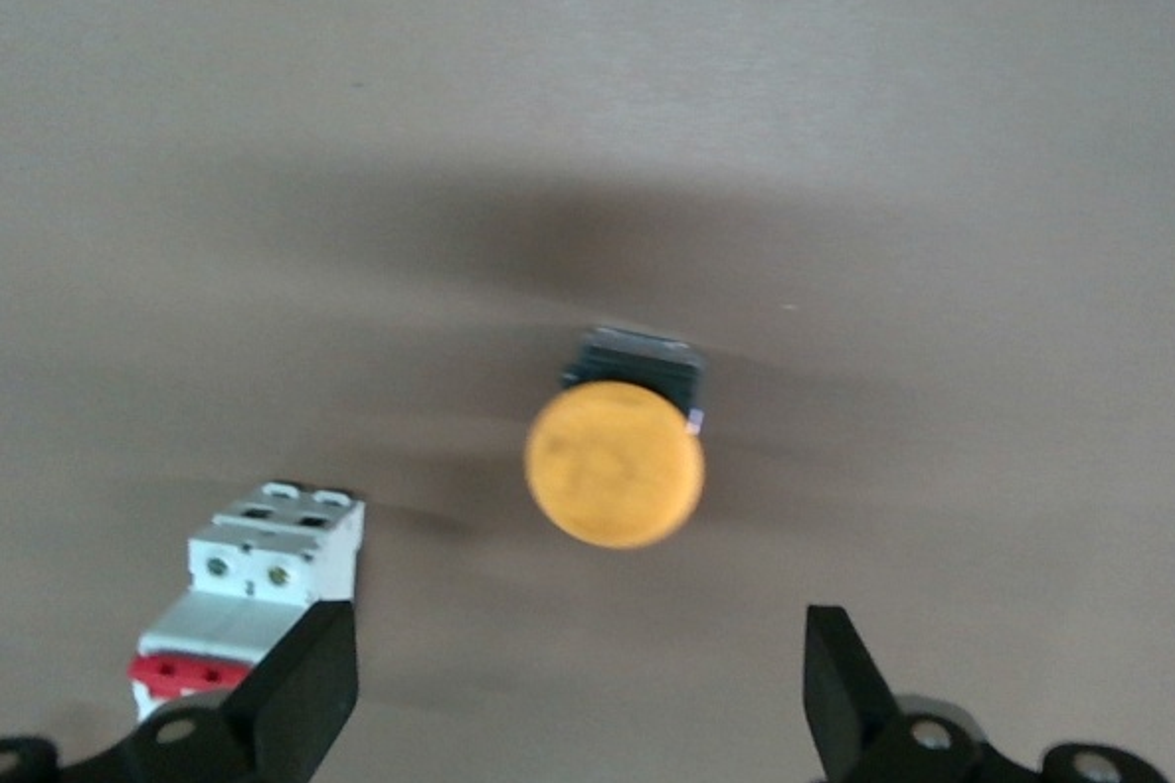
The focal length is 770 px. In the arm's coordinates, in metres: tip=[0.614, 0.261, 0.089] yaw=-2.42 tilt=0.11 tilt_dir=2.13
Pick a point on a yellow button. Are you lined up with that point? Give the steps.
Yellow button: pixel (614, 457)
Spot straight below the gripper: (607, 467)
Error right in the image ≈ 0.006 m
Error up in the image ≈ 0.033 m
Image right, in the arm's axes = (cos(yaw), sin(yaw)) = (cos(-2.42), sin(-2.42)) = (-0.751, -0.661)
Image up, in the arm's axes = (-sin(yaw), cos(yaw)) = (0.661, -0.751)
Move = error right × image right + error up × image up = 0.006 × (-0.751, -0.661) + 0.033 × (0.661, -0.751) = (0.017, -0.029) m
Goal = tip + move = (0.614, 0.261) + (0.017, -0.029) = (0.631, 0.232) m
Length of the move = √(0.017² + (-0.029)²) = 0.034 m
Lined up (within 0.02 m)? 0.034 ≥ 0.02, so no
